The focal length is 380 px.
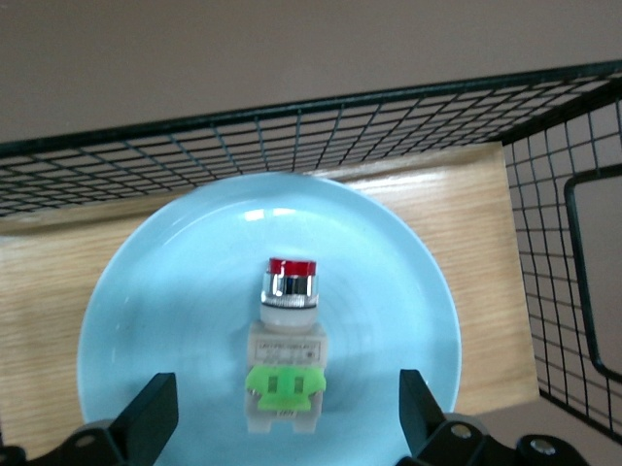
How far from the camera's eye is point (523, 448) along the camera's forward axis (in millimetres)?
97

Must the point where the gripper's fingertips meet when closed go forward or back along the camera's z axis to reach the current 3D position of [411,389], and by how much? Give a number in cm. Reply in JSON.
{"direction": "back", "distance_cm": 3.2}

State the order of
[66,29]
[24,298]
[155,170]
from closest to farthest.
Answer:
[155,170] → [24,298] → [66,29]

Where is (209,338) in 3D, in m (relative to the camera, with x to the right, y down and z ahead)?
(-0.056, 0.054, 0.199)

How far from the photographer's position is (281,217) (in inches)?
7.88

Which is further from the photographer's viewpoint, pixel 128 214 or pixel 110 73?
pixel 110 73

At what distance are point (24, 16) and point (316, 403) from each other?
1.343ft

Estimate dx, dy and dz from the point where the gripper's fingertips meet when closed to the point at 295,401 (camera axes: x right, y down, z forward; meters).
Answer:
(0.002, 0.014, 0.011)

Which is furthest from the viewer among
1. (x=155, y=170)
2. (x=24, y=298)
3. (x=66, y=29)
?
(x=66, y=29)

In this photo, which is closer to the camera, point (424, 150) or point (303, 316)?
point (303, 316)

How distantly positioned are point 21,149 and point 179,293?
0.108 metres

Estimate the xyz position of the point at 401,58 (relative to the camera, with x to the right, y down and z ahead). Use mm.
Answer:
(87, -176, 370)

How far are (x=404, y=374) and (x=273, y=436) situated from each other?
0.316ft

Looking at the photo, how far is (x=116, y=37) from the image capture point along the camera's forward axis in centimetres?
34.3

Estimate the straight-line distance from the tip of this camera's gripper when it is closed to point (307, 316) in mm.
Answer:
30

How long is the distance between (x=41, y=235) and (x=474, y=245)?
234mm

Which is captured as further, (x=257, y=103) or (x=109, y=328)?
(x=257, y=103)

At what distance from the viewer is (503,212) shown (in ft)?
0.726

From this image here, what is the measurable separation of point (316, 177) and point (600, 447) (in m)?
0.453

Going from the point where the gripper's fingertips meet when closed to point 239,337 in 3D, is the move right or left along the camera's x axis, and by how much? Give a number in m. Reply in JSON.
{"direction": "left", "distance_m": 0.029}

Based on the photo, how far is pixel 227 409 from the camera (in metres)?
0.200

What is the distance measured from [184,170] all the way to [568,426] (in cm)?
46.5

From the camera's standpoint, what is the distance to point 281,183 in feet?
0.632

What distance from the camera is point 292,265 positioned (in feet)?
0.604

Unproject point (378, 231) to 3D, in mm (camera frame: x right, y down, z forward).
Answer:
(35, -3, 204)

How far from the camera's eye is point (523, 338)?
22.4 cm

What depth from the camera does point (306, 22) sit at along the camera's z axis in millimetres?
360
